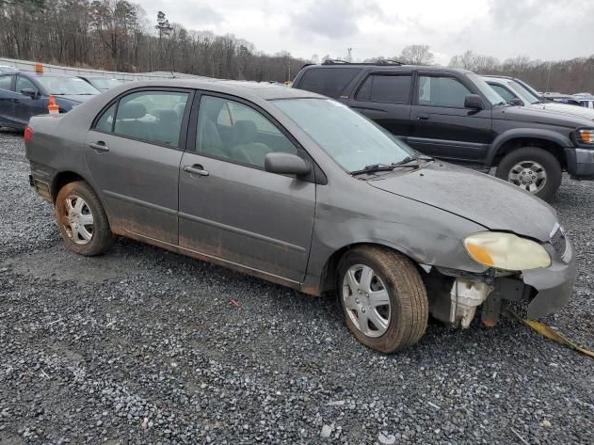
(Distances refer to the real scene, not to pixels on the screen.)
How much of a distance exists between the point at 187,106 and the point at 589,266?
4076 millimetres

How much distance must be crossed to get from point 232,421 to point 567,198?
7143 mm

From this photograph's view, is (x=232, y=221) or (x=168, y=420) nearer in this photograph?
(x=168, y=420)

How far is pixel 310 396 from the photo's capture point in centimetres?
250

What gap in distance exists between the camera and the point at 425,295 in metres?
2.71

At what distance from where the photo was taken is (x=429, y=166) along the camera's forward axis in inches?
140

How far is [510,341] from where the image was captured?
3072mm

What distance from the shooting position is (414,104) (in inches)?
280

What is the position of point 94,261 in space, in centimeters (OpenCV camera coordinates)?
(-188, 36, 417)

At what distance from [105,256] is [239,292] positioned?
59.3 inches

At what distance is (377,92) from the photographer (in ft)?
24.2

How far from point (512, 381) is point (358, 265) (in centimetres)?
113

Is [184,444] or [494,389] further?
[494,389]

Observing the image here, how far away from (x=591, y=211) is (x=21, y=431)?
7286 mm

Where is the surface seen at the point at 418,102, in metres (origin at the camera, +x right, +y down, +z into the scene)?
(1.92, -1.90, 7.11)

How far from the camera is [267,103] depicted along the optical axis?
330cm

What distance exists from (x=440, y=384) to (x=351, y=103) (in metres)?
5.70

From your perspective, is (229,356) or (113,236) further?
(113,236)

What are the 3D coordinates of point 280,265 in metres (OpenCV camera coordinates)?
(-0.11, 0.31, 3.19)

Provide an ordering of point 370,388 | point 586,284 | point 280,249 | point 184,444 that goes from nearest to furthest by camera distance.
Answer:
point 184,444 → point 370,388 → point 280,249 → point 586,284

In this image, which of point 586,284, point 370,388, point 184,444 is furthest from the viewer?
point 586,284

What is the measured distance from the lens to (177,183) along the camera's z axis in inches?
137

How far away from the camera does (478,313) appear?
3.40 metres
